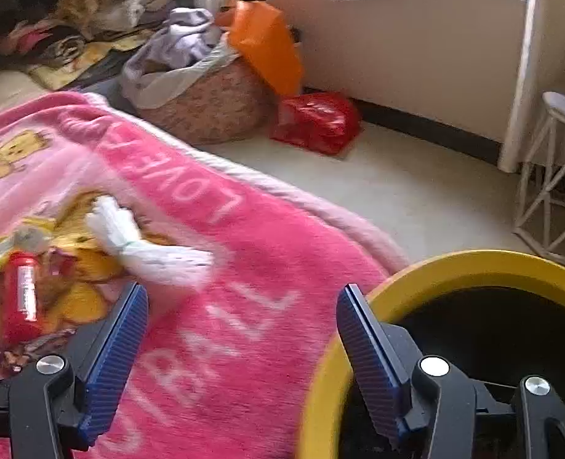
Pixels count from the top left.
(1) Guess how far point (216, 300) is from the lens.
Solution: Roughly 284 mm from the viewpoint.
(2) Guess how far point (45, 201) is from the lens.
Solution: Roughly 379 mm from the viewpoint.
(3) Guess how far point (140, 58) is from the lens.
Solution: Roughly 1334 mm from the viewpoint.
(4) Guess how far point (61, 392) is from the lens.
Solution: Roughly 66 mm from the viewpoint.
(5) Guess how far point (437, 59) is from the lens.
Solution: Roughly 1207 mm from the viewpoint.
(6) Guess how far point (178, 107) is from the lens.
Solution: Roughly 1369 mm from the viewpoint.
